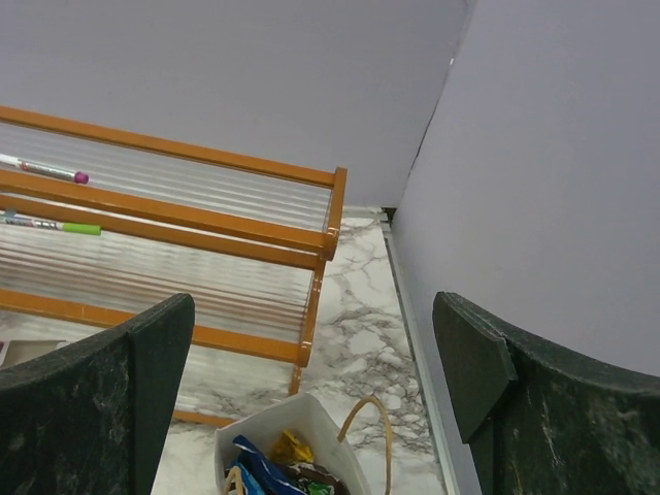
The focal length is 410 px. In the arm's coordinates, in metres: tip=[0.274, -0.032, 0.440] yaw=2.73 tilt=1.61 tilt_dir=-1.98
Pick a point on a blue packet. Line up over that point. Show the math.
Blue packet: pixel (264, 471)
Spot straight below the gripper: (272, 472)
Error right in the image ≈ -0.007 m
Error up in the image ≈ 0.001 m
Image right, in the arm's axes = (cos(yaw), sin(yaw)) = (cos(2.73), sin(2.73)) = (-0.916, 0.400)
Image up, in the arm's axes = (-sin(yaw), cos(yaw)) = (-0.400, -0.916)
Move = error right · image right + error up · image up = -0.007 · (-0.916, 0.400) + 0.001 · (-0.400, -0.916) = (0.006, -0.004) m
Target = tip + move = (0.274, -0.032) + (0.006, -0.004) = (0.280, -0.036) m
Length of the move = √(0.006² + (-0.004)²) = 0.007 m
Lined up before the move (within 0.02 m)? 0.007 < 0.02, so yes
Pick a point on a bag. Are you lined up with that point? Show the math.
Bag: pixel (301, 415)
Spot straight below the gripper: (272, 472)
Error right in the image ≈ 0.023 m
Error up in the image ≈ 0.052 m
Image right, in the arm's axes = (cos(yaw), sin(yaw)) = (cos(2.73), sin(2.73)) = (-0.916, 0.400)
Image up, in the arm's axes = (-sin(yaw), cos(yaw)) = (-0.400, -0.916)
Move = error right · image right + error up · image up = 0.023 · (-0.916, 0.400) + 0.052 · (-0.400, -0.916) = (-0.042, -0.038) m
Target = tip + move = (0.274, -0.032) + (-0.042, -0.038) = (0.232, -0.070) m
Length of the move = √((-0.042)² + (-0.038)²) = 0.057 m
Lined up (within 0.02 m)? 0.057 ≥ 0.02, so no
